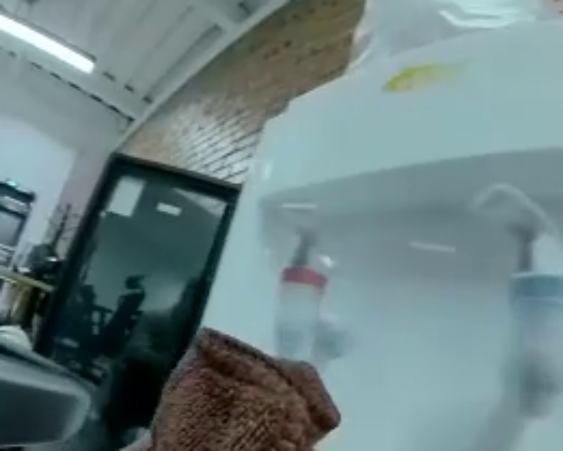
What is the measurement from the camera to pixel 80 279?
2.238ft

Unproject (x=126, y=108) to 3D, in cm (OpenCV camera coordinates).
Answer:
(-157.5, -130.4, 325.5)

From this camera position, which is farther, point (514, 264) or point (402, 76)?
point (402, 76)

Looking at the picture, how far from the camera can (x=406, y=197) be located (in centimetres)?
19.7

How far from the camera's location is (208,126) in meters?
1.637

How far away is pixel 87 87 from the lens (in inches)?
118.84

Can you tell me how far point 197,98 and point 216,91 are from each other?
268 millimetres

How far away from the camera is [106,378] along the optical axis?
0.606 meters

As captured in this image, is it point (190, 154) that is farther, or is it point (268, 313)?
point (190, 154)

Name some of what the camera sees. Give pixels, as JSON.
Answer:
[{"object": "dispenser", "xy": [540, 335]}]

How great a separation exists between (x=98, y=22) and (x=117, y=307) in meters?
2.860

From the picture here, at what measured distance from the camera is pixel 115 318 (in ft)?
2.180

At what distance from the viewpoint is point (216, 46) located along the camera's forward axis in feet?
7.514

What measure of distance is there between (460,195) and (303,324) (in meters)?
0.111

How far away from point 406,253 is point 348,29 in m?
1.232

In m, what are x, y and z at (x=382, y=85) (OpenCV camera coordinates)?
(0.069, -0.096, 0.224)

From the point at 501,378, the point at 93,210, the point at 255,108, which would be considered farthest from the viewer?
the point at 255,108

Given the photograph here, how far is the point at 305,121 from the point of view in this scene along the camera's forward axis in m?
0.262
